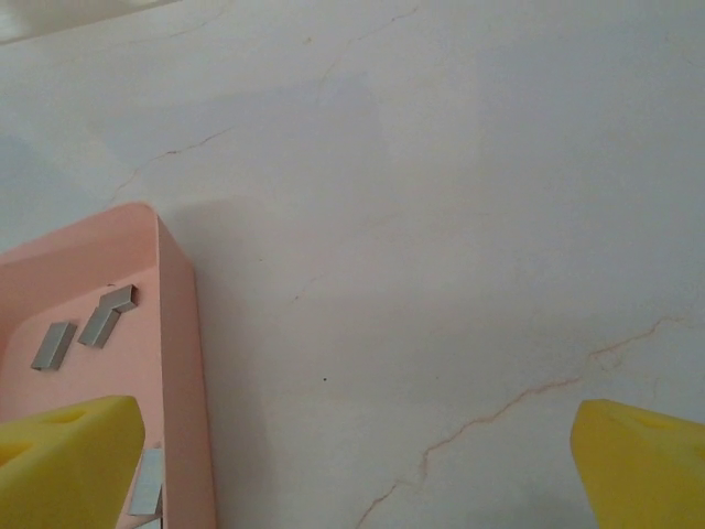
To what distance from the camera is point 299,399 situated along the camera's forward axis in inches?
7.20

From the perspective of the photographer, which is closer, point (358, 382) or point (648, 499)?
point (648, 499)

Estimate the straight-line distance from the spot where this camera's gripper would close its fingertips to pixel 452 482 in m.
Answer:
0.081

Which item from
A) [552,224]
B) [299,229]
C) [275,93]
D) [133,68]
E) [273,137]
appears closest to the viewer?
[552,224]

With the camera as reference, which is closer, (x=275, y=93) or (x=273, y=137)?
(x=273, y=137)

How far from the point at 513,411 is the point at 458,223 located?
0.090m

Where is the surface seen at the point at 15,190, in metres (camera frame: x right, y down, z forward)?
(-0.255, -0.057, 0.327)

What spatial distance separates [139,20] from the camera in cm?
43.8

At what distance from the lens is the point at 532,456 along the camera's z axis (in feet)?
0.493

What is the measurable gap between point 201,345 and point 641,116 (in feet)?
0.810

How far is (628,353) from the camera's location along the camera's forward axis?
16.0 cm

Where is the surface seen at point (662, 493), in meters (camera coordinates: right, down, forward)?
(0.050, 0.036, 0.068)

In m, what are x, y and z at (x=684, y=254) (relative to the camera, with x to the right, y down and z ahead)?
(0.136, -0.004, 0.174)

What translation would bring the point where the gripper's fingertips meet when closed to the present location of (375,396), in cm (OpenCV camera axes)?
(0.9, 2.0, 8.1)

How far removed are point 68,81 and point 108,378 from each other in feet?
1.093

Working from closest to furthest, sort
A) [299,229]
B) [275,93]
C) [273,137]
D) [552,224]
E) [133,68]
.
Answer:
1. [552,224]
2. [299,229]
3. [273,137]
4. [275,93]
5. [133,68]

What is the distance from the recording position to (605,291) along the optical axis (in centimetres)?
17.4

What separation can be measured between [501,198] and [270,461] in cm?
15.8

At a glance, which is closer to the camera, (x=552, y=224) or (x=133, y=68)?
(x=552, y=224)

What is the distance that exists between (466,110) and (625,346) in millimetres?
152

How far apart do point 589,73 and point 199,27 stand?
0.331 meters

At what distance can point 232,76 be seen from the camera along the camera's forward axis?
33.3cm

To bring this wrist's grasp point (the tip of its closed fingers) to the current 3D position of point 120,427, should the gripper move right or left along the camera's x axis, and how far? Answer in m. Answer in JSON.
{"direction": "left", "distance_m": 0.048}

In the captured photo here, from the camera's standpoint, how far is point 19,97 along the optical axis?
0.412 metres

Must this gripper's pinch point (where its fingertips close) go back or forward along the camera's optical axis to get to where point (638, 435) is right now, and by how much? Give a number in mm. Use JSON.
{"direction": "back", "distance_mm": 20}

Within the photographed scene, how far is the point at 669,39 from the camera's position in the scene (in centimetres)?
23.8

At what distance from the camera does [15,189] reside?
32.8cm
